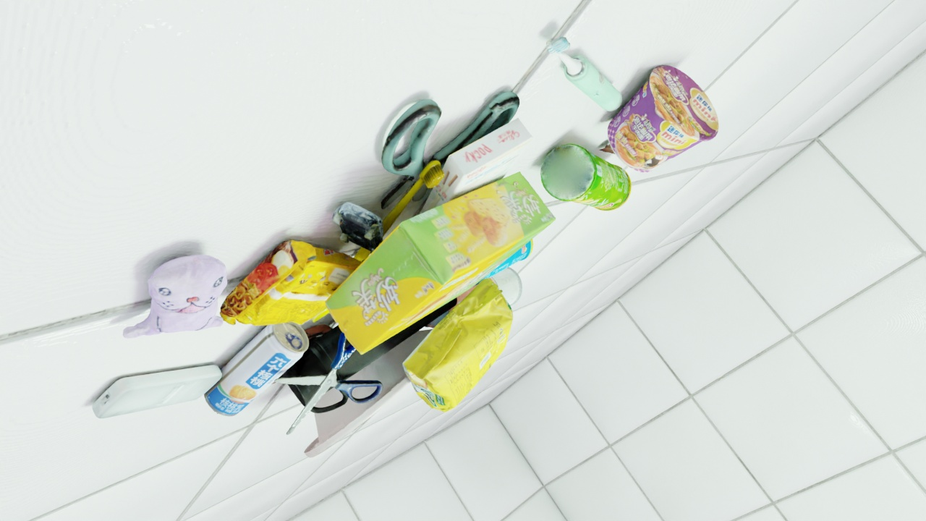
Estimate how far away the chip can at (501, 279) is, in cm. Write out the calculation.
Edges: (423, 328), (519, 276)
True span across the line of sight ≈ 17.6 cm
Span in pixels = sqrt((519 - 423)^2 + (328 - 276)^2) = 109 px
Focal length ≈ 660 px
Depth = focal length * true span / span in pixels = 660 * 17.6 / 109 = 106.6 cm
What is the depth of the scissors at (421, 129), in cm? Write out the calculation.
Edges: (380, 202), (519, 105)
True span across the line of sight ≈ 15.9 cm
Span in pixels = sqrt((519 - 380)^2 + (202 - 105)^2) = 169 px
Depth = focal length * true span / span in pixels = 660 * 15.9 / 169 = 62.1 cm
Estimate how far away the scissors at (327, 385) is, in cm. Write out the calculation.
Edges: (287, 434), (363, 380)
True span across the line of sight ≈ 11.3 cm
Span in pixels = sqrt((363 - 287)^2 + (434 - 380)^2) = 93 px
Depth = focal length * true span / span in pixels = 660 * 11.3 / 93 = 80.2 cm
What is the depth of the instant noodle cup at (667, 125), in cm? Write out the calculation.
Edges: (697, 83), (629, 167)
True span across the line of sight ≈ 13.5 cm
Span in pixels = sqrt((697 - 629)^2 + (167 - 83)^2) = 108 px
Depth = focal length * true span / span in pixels = 660 * 13.5 / 108 = 82.5 cm
